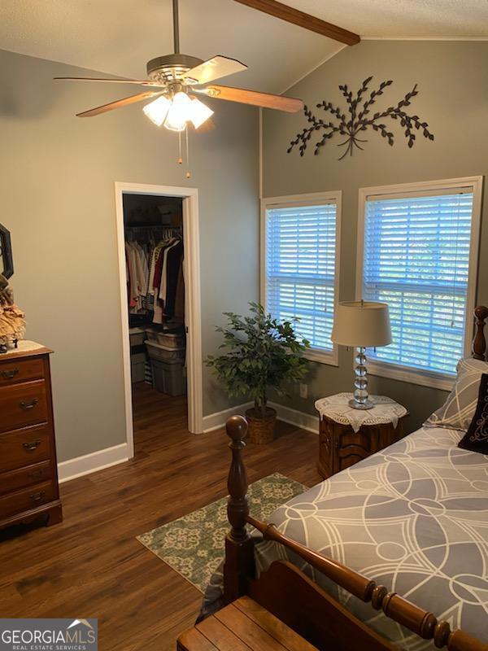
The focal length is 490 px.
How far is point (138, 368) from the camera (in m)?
5.79
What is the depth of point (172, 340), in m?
5.29
